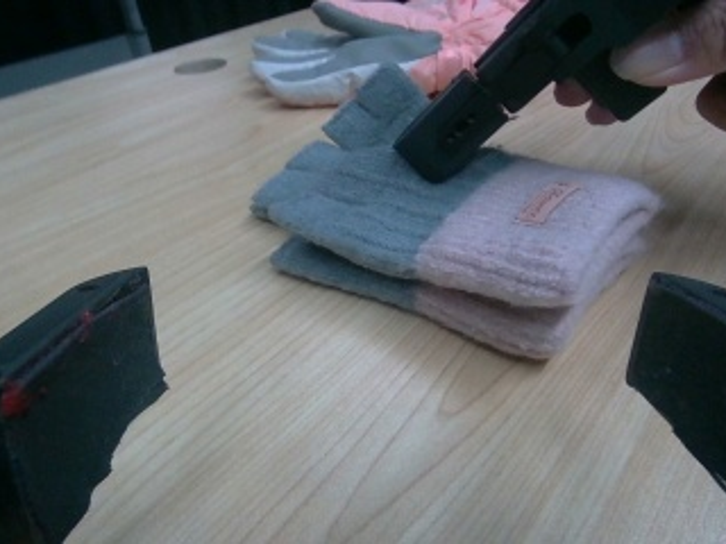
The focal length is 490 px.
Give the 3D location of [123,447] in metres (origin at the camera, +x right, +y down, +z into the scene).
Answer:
(-0.072, 0.053, 0.145)

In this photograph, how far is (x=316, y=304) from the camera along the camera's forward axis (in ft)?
0.628

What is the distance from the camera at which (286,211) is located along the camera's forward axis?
211 mm

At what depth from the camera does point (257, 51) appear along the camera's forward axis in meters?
0.389

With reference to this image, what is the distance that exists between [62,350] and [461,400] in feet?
0.389

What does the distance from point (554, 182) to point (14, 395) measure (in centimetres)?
17.4

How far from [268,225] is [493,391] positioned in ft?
0.437

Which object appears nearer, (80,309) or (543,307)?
(80,309)

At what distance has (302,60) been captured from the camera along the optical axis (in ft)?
1.188

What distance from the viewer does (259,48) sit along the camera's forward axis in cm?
38.5

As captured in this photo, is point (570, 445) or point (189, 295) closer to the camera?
point (570, 445)

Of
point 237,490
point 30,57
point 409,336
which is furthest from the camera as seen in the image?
point 30,57

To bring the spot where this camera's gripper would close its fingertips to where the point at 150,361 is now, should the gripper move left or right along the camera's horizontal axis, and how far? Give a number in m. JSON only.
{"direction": "left", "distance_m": 0.043}

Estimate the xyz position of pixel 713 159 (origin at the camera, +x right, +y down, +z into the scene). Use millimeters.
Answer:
(187, -60, 267)

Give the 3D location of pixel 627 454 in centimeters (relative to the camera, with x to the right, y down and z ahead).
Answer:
(7.3, 5.0, 13.7)

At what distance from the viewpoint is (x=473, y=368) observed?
16.3 centimetres

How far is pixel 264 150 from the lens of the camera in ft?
0.997

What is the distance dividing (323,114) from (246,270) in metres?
0.175

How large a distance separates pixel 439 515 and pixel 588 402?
60 millimetres

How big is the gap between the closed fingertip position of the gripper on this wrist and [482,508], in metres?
0.061

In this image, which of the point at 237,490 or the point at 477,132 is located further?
the point at 477,132

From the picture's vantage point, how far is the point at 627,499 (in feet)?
0.420

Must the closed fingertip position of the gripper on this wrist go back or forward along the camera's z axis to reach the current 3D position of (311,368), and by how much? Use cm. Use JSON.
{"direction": "forward", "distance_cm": 5.3}

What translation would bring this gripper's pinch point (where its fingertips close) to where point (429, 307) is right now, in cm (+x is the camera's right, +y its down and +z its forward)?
(1.8, 0.5, 6.4)

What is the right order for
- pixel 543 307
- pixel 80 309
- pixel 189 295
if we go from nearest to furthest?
1. pixel 80 309
2. pixel 543 307
3. pixel 189 295

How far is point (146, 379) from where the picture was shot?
3.29 inches

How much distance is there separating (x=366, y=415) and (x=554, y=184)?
0.106 meters
